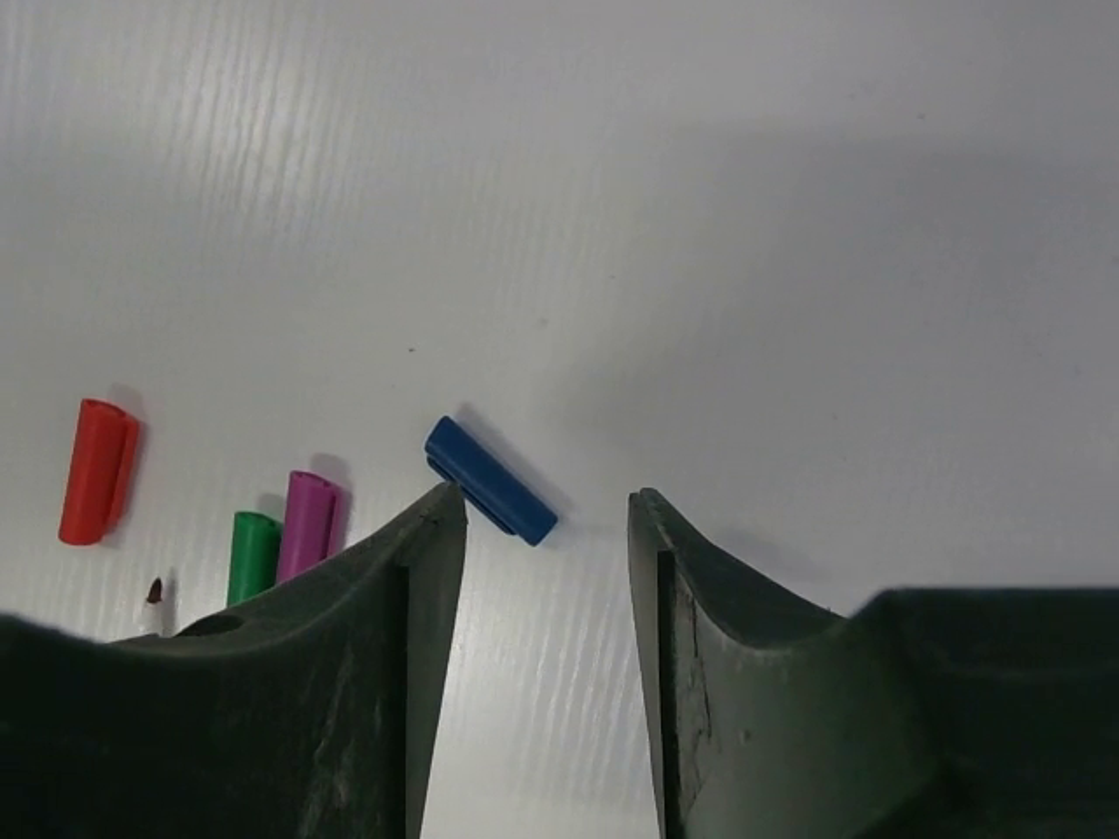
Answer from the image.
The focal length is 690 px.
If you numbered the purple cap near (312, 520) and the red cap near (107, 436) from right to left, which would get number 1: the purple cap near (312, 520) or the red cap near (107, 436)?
the purple cap
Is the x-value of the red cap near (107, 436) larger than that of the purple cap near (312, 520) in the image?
no
